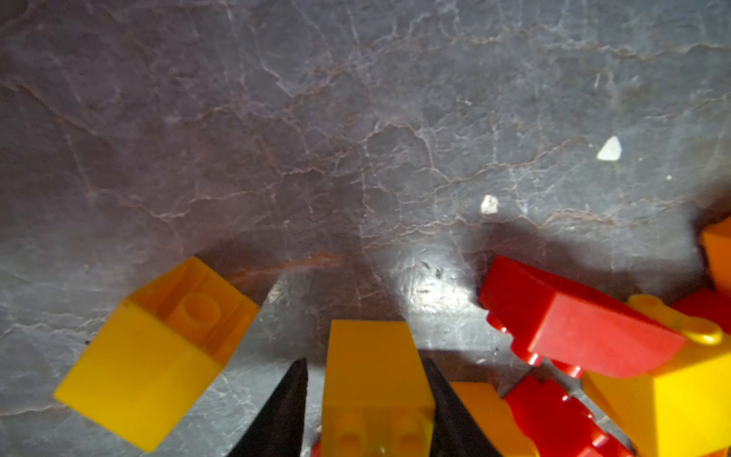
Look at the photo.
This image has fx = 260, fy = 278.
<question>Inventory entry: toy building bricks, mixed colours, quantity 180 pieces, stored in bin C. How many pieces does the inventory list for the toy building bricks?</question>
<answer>180 pieces</answer>
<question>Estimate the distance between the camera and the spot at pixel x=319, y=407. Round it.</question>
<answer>approx. 12 centimetres</answer>
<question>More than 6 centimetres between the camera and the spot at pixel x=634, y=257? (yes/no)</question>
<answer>yes</answer>
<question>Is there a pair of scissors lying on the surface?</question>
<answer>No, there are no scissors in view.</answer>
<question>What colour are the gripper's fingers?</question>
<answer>Black</answer>
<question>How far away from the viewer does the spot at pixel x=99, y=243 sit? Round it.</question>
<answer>approx. 10 centimetres</answer>
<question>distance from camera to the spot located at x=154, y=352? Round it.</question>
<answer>approx. 7 centimetres</answer>
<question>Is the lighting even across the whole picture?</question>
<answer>No, the corners are darker</answer>
